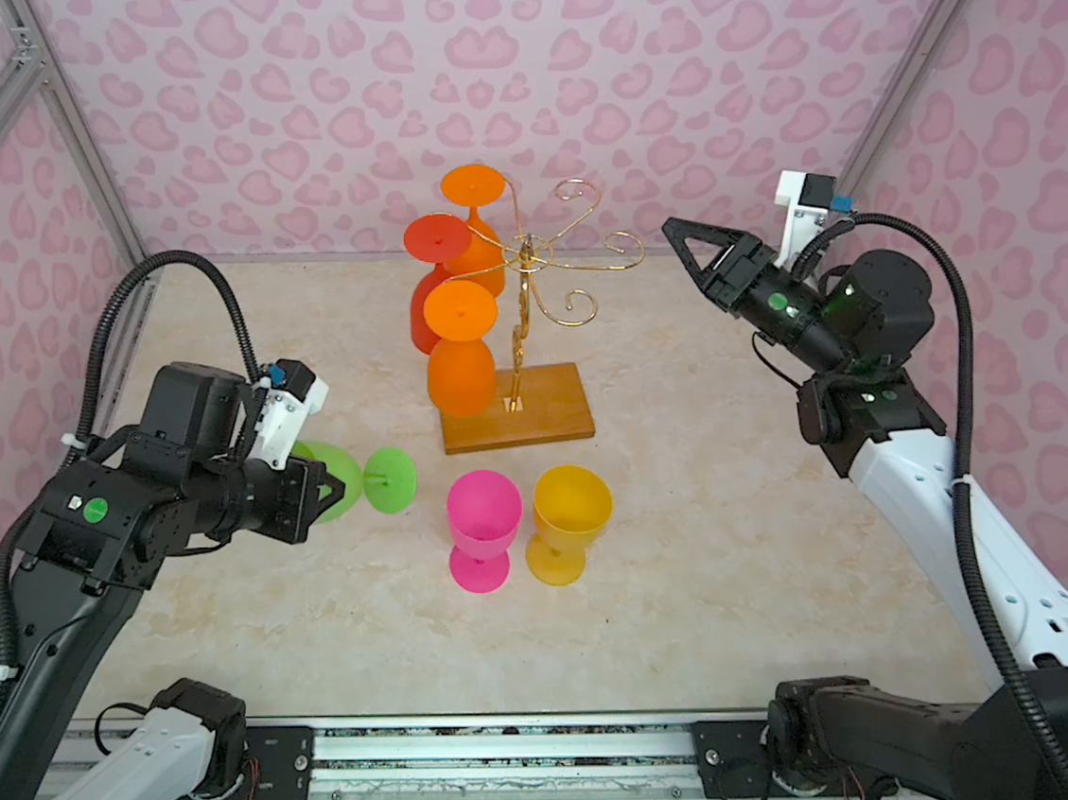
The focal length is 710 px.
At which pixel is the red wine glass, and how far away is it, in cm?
(440, 240), 77.8 cm
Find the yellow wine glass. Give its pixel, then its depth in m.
(573, 504), 0.804 m
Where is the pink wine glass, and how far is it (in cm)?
(483, 506), 82.0 cm
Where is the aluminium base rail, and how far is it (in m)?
(590, 775), 0.746 m
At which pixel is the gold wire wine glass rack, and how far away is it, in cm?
(529, 257), 78.8 cm
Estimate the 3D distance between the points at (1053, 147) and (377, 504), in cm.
86.2
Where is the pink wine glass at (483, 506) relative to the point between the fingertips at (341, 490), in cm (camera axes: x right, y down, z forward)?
14.5, 5.4, 14.2
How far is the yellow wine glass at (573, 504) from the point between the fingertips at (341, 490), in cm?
28.1
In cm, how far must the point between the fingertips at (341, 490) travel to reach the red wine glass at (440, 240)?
28.6
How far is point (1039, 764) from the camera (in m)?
0.390
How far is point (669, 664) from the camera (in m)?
0.817
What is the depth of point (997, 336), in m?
0.886
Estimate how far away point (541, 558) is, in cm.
88.7
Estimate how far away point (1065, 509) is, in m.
0.786
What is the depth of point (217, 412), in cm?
51.8
